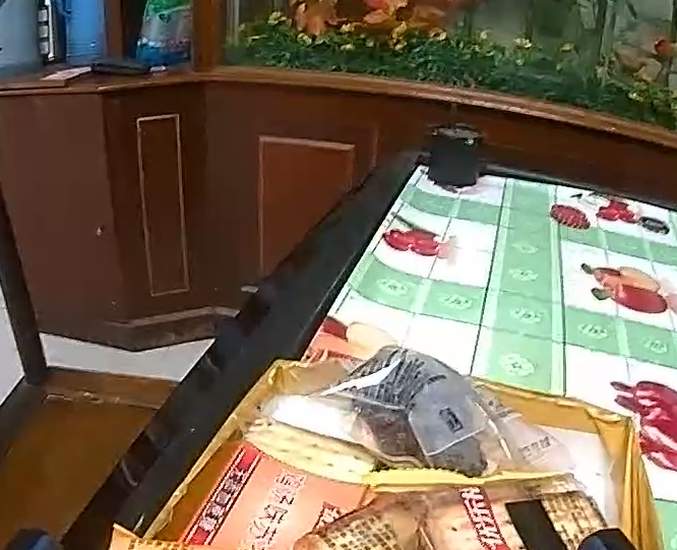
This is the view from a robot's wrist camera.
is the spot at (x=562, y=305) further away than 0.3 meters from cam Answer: Yes.
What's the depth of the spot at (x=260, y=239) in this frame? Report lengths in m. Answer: 1.53
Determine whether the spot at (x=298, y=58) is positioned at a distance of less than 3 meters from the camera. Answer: Yes.
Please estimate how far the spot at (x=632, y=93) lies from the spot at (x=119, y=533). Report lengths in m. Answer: 1.38
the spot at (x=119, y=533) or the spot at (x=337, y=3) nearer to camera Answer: spot at (x=119, y=533)
